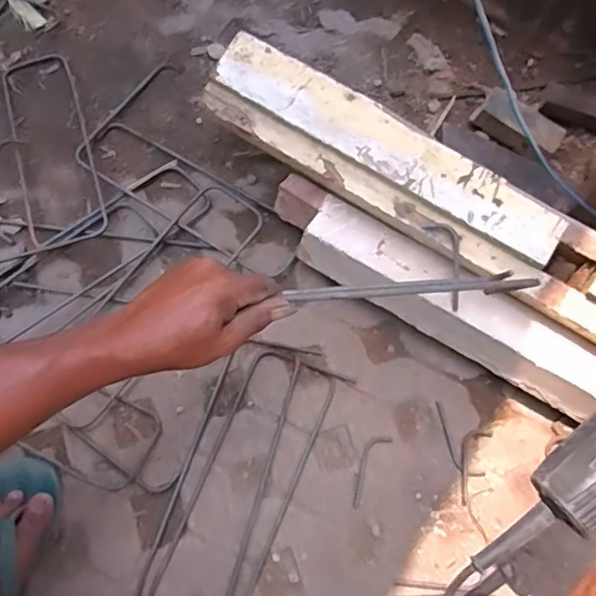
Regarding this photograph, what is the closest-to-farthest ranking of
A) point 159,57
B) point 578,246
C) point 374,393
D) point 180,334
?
point 180,334 < point 578,246 < point 374,393 < point 159,57

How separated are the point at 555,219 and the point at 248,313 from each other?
39.9 cm

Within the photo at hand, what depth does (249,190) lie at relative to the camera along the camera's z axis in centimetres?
82.2

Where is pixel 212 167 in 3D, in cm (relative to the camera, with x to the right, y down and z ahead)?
(-12.4, -19.1, 83.1)

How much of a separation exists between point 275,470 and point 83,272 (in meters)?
0.359

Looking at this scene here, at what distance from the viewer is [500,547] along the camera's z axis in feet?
1.485

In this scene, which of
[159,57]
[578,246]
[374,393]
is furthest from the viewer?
[159,57]

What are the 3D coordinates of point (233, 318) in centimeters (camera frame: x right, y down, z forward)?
(-5.2, 1.6, 46.3)

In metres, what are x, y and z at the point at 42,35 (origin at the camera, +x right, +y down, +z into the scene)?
(-0.400, -0.410, 0.879)

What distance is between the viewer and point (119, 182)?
81.7 cm

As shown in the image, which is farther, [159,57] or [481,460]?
[159,57]

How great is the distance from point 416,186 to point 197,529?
1.549ft

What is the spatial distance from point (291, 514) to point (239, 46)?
57.3cm

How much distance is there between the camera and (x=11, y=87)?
0.857 m

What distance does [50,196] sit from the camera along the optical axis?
2.632ft

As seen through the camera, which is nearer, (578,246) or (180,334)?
(180,334)

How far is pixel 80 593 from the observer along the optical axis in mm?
651

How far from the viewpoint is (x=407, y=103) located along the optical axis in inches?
34.34

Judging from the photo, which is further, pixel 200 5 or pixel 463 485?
pixel 200 5

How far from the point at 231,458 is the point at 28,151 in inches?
20.14

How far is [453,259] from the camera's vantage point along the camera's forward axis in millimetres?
679

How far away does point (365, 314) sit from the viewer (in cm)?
76.0

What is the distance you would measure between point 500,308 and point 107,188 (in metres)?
0.545
